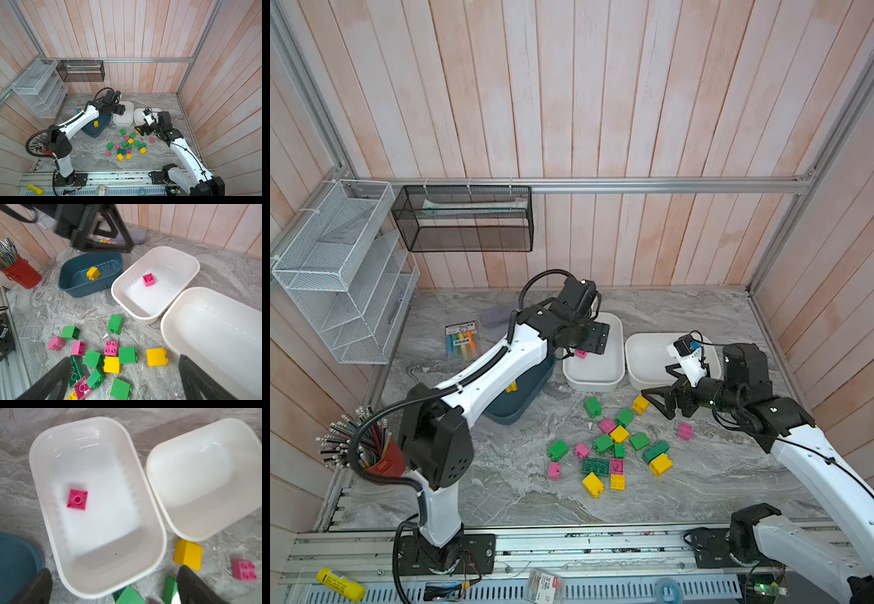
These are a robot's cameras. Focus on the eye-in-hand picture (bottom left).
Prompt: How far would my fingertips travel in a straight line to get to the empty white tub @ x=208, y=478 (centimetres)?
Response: Around 32.9 centimetres.

